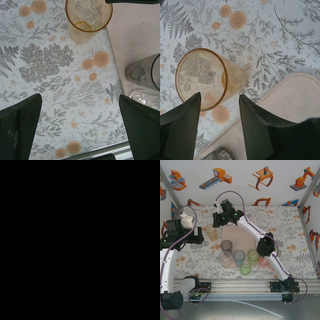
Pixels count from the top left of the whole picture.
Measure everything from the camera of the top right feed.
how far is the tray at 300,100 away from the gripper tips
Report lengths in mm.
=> 174mm.
